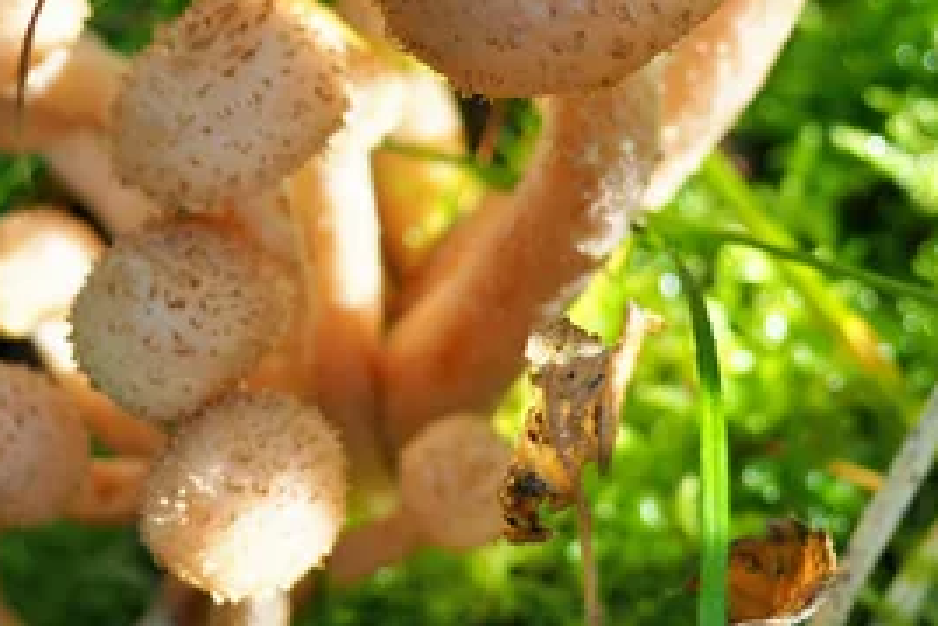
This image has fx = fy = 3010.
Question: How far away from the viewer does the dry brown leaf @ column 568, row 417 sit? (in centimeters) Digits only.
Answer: 28.1

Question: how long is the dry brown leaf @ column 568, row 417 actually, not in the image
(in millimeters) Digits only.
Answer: 25

